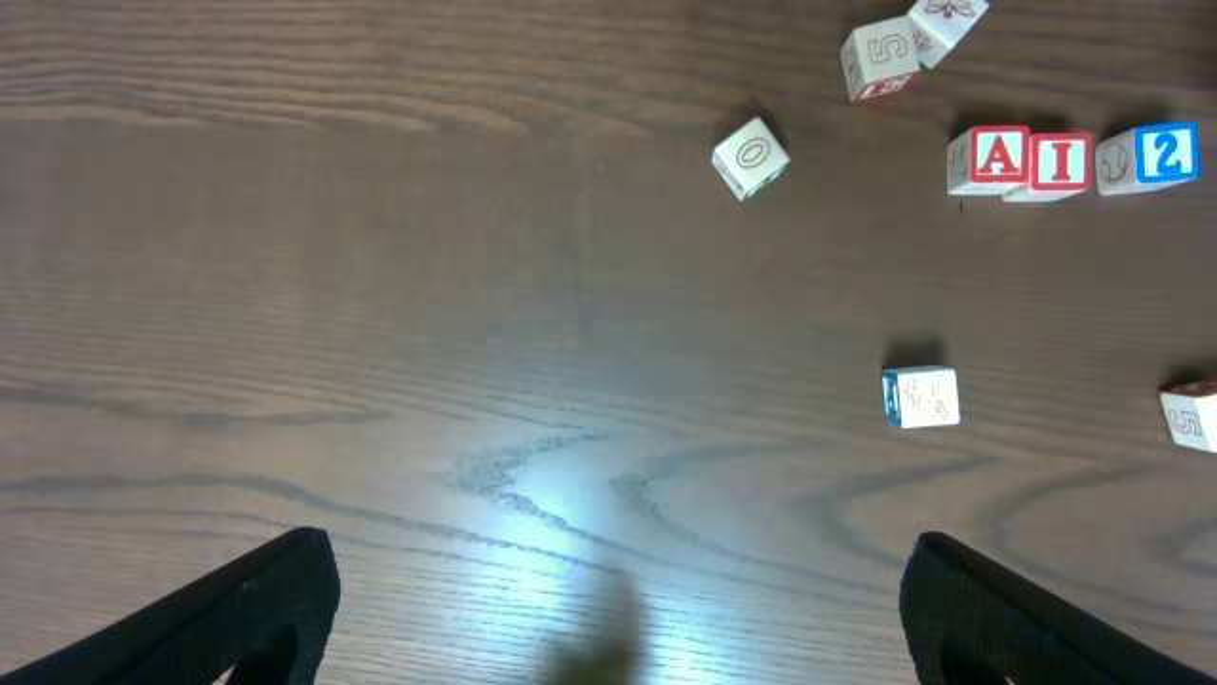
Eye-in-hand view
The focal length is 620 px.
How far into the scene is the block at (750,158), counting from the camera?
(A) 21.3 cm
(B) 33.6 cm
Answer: B
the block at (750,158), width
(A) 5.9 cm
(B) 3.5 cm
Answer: B
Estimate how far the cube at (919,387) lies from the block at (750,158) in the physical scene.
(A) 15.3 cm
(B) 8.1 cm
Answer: A
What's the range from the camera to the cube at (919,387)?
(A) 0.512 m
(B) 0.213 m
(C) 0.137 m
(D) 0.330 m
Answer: D
